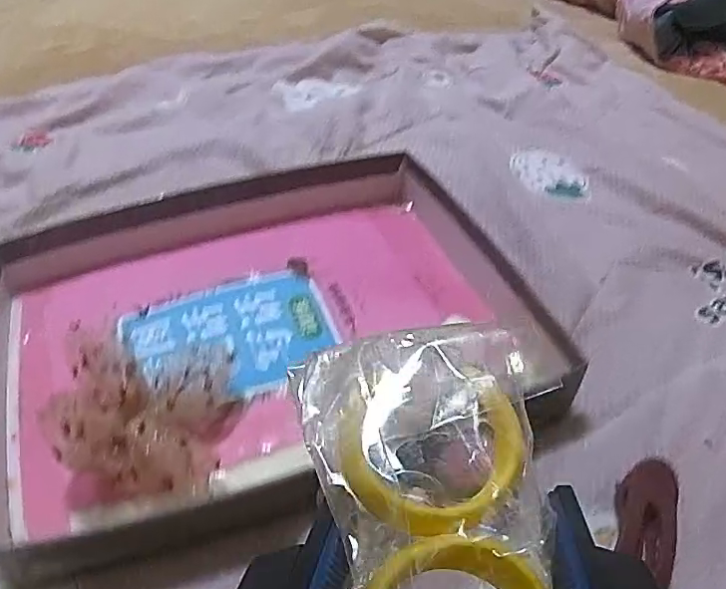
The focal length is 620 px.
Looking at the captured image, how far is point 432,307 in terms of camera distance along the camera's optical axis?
1.204 ft

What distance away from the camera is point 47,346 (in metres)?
0.34

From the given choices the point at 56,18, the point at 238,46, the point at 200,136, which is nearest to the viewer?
the point at 200,136

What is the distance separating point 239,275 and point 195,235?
54 millimetres

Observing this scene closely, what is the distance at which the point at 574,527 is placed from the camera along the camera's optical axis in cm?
9.8

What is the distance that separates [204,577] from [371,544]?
0.540 feet

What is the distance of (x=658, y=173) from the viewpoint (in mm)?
480

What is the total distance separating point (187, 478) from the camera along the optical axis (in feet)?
0.84

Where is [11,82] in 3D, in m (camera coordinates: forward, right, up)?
(0.722, -0.496, 0.304)

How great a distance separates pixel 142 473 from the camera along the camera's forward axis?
255mm

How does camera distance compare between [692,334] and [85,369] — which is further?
[692,334]

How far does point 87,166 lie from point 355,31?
34.8 centimetres

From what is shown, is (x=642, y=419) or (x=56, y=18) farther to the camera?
(x=56, y=18)

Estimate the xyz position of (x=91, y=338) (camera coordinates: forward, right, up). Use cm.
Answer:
(29.7, -14.2, -2.0)

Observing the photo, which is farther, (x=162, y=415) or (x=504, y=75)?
(x=504, y=75)

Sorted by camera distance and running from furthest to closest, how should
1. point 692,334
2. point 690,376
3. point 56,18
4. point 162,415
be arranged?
point 56,18
point 692,334
point 690,376
point 162,415

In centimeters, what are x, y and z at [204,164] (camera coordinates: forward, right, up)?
(47.6, -12.8, 10.5)

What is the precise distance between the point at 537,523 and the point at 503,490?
0.033ft

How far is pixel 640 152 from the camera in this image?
0.51 m

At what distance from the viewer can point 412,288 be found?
14.95 inches

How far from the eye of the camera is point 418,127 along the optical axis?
0.54m

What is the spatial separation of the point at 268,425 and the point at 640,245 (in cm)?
28.6

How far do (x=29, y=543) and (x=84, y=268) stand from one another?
222 millimetres
